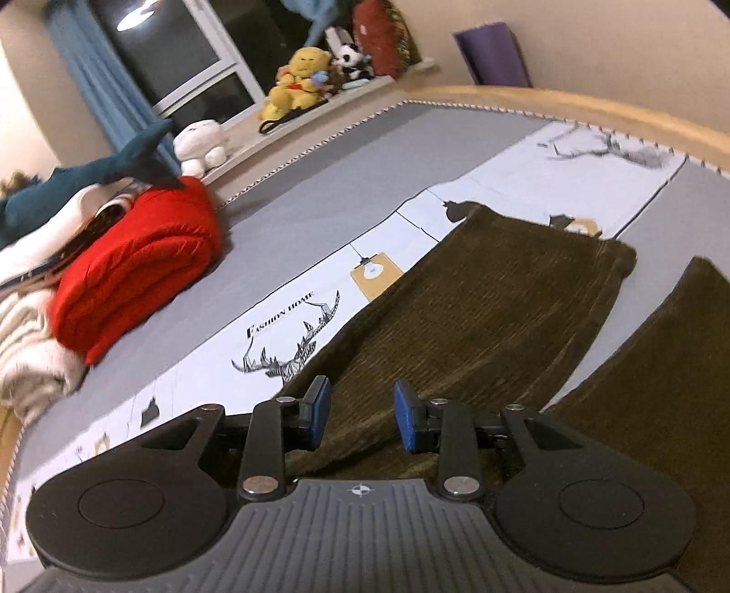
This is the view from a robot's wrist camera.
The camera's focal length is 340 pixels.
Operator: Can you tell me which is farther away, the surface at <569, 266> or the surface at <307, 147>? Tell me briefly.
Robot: Farther: the surface at <307, 147>
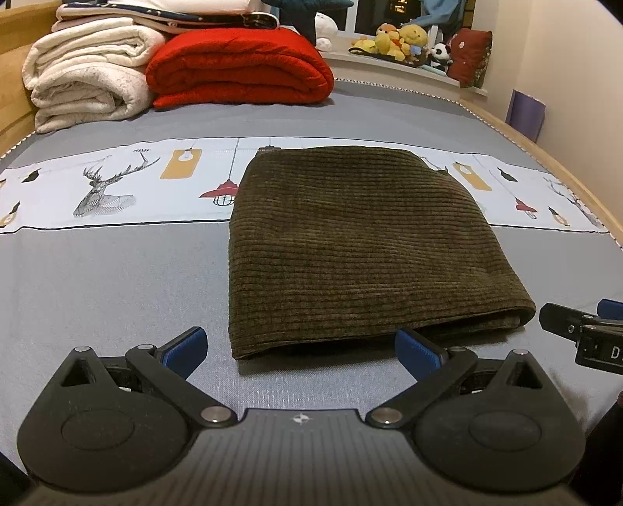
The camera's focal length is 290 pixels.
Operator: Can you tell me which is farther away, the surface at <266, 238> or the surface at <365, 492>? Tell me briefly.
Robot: Farther: the surface at <266, 238>
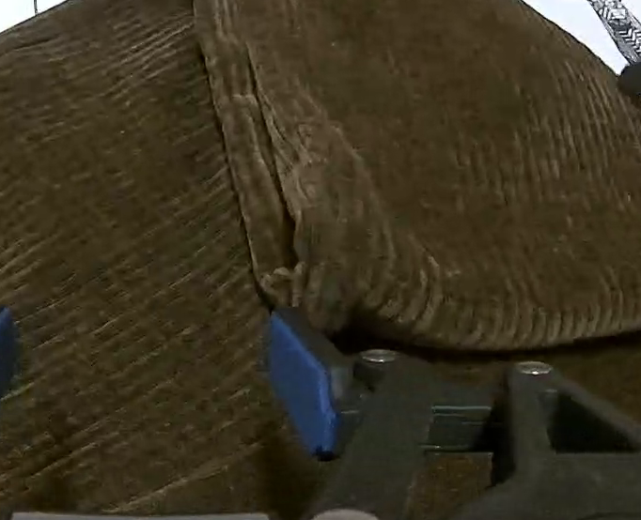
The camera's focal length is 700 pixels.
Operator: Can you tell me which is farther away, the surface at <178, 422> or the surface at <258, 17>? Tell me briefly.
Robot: Farther: the surface at <258, 17>
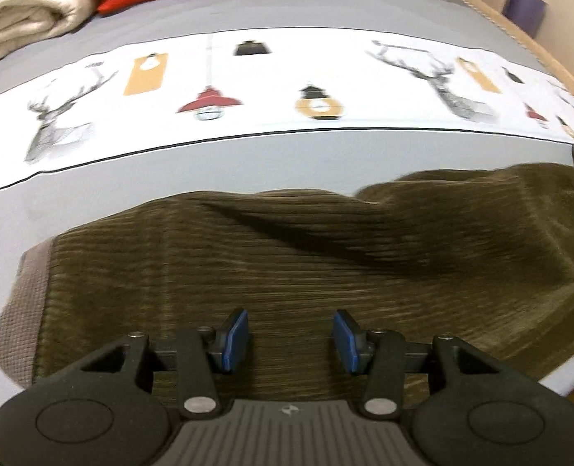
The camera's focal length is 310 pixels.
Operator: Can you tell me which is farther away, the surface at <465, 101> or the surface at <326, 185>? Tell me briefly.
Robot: Farther: the surface at <465, 101>
